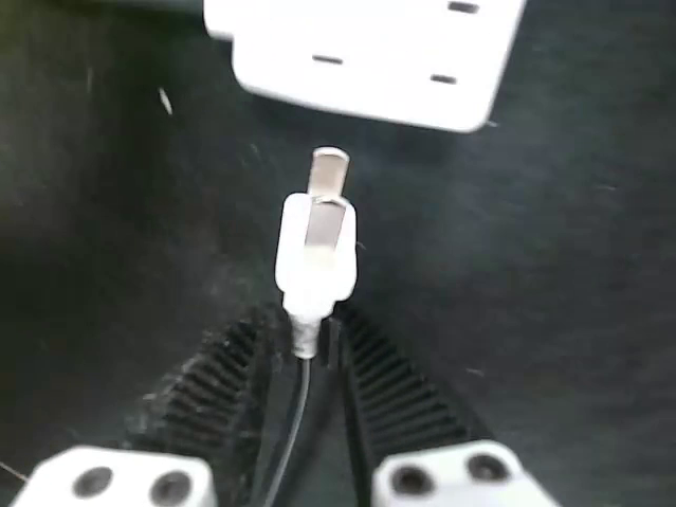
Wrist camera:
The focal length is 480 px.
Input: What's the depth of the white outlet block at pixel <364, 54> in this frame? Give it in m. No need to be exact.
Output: 0.09
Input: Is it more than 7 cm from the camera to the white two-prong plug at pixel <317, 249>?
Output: Yes.
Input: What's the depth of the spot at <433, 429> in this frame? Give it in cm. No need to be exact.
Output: 9
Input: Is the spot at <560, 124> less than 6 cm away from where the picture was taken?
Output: No.
